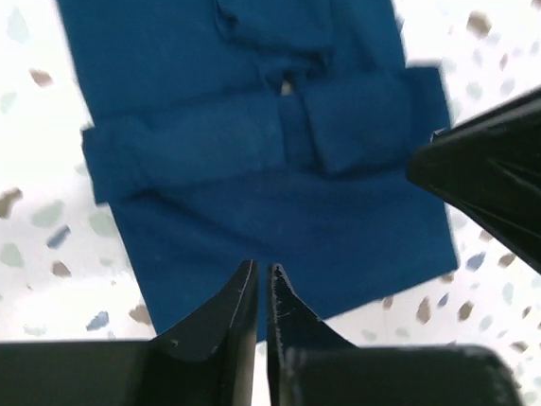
For the spot at (491, 214) and the spot at (9, 18), whose distance to the camera is larger?
Answer:
the spot at (9, 18)
How far is the spot at (276, 291) from me, looking through this camera?
Answer:
approximately 10.8 cm
What is the distance between the camera and the spot at (533, 223)?
Answer:
approximately 11.9 cm
Camera distance of the spot at (449, 158)?
Answer:
approximately 13.5 cm
